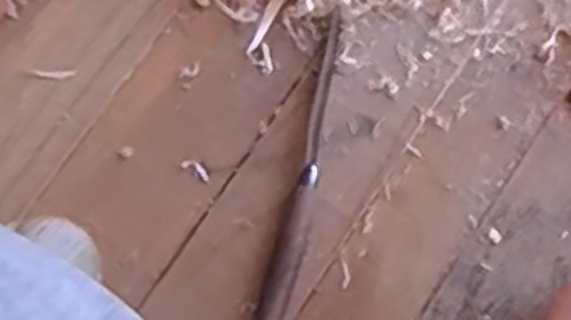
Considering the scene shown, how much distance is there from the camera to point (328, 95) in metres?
0.59

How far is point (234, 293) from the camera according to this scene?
1.866 feet

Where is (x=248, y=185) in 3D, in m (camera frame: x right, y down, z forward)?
(-0.024, 0.016, 0.585)

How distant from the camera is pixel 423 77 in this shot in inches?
23.59

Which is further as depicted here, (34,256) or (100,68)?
(100,68)

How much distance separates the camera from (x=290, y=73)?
0.60m

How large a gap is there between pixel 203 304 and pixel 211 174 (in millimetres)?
83

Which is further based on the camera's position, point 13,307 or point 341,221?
point 341,221

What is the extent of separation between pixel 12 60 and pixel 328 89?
0.21 m

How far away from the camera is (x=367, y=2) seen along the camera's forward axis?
1.983 feet

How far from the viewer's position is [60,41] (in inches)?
24.06

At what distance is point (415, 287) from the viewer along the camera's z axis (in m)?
0.57

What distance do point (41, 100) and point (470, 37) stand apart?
0.28 m

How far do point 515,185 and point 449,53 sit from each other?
98 mm

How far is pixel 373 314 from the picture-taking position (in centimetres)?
56.7

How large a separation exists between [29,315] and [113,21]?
28.2cm

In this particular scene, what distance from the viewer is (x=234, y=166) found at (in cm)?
58.8

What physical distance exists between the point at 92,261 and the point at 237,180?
0.396ft

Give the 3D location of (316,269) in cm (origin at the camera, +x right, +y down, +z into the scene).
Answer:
(1.9, 6.9, 57.1)

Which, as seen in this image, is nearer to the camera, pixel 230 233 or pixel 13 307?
pixel 13 307

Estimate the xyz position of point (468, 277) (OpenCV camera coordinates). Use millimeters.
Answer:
(114, 73, 567)
